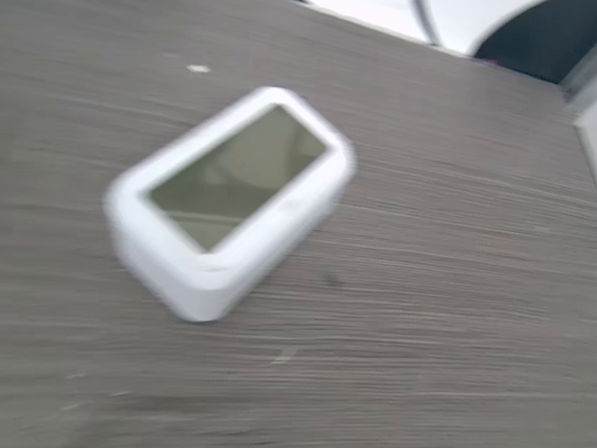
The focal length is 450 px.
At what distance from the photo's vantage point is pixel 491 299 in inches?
12.56

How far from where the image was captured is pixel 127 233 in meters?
0.23

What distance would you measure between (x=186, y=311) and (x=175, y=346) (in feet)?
0.06

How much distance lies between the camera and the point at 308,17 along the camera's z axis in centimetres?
44.3

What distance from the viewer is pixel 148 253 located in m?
0.22

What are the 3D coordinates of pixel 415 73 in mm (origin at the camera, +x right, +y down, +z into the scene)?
(114, -133, 446)

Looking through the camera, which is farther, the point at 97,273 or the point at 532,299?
the point at 532,299

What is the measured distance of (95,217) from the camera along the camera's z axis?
27.0 cm

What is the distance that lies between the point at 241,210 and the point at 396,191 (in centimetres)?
15.1

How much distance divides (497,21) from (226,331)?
1.424 feet

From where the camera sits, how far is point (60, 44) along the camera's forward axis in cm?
33.5

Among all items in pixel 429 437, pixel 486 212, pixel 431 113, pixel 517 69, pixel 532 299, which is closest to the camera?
pixel 429 437

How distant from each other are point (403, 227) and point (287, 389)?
0.15 meters

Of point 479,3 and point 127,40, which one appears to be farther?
point 479,3

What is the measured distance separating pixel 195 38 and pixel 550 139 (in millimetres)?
354

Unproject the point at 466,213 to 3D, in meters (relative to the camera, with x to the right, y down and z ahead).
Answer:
(0.137, -0.007, 0.359)

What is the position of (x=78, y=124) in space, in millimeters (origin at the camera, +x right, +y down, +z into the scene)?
(-133, -55, 301)

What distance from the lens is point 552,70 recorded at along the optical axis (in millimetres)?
534

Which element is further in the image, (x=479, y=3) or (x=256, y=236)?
(x=479, y=3)

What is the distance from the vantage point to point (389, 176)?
356 millimetres

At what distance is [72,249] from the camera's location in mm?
257

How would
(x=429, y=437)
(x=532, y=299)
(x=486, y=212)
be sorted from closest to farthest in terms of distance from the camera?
(x=429, y=437) < (x=532, y=299) < (x=486, y=212)

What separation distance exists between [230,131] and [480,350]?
0.679ft
